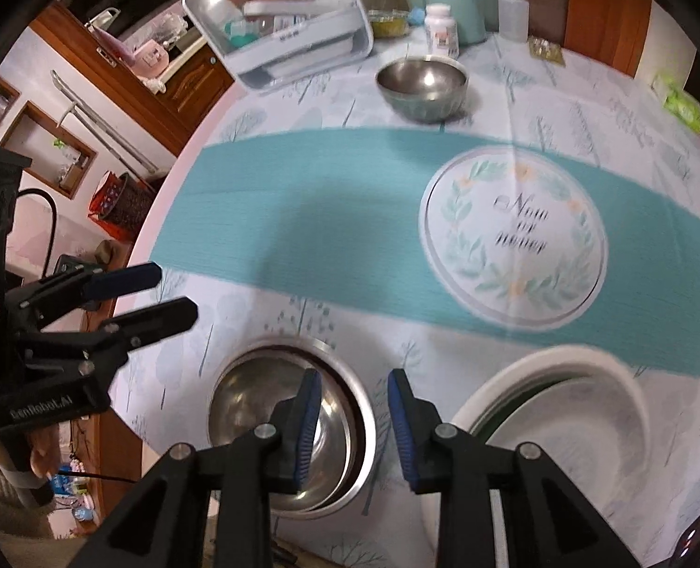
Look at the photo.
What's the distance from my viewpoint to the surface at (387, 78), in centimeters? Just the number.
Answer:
28.2
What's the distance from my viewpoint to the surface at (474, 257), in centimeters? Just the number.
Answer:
23.7
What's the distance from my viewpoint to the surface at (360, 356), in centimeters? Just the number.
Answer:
23.8
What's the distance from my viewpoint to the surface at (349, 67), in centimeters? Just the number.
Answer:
38.8
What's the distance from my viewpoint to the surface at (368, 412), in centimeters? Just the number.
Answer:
17.6
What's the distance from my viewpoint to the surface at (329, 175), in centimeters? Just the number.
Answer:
31.1
